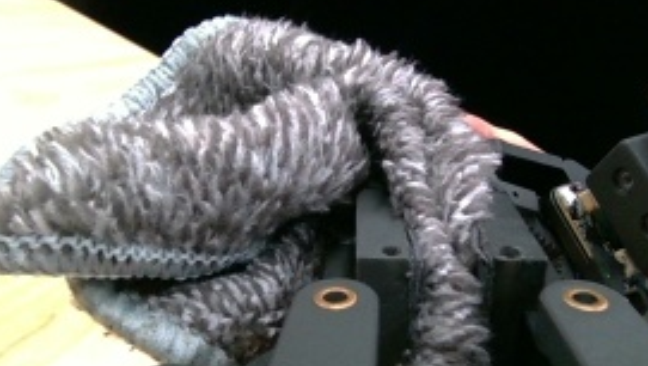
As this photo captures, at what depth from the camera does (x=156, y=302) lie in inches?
3.84

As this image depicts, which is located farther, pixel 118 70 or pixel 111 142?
pixel 118 70

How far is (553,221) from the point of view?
0.626 ft

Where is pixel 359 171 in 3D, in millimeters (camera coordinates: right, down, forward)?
(7, -2, 102)

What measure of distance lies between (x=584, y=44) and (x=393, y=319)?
3.023ft

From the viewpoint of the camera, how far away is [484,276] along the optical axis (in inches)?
3.15

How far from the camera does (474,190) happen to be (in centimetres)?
9.1

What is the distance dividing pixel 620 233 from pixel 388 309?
133mm

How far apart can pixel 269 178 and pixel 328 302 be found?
0.095 ft

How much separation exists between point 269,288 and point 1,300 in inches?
7.40

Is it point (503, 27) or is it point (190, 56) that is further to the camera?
point (503, 27)

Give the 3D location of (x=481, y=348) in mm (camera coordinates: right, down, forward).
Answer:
(24, 26, 77)

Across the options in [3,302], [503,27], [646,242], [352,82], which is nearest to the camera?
[352,82]

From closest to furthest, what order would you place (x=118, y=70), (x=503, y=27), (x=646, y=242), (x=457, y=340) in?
1. (x=457, y=340)
2. (x=646, y=242)
3. (x=118, y=70)
4. (x=503, y=27)

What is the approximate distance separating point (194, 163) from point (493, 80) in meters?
0.937

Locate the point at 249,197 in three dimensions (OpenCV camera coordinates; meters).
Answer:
(-0.013, 0.003, 0.094)

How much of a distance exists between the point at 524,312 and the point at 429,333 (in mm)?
15

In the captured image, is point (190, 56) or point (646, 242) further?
point (646, 242)

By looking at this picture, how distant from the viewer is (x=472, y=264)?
0.082m

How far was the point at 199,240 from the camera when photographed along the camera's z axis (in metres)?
0.095

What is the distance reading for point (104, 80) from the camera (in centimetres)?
47.3

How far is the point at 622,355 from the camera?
2.29 inches

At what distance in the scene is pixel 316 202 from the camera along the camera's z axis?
10.0 centimetres
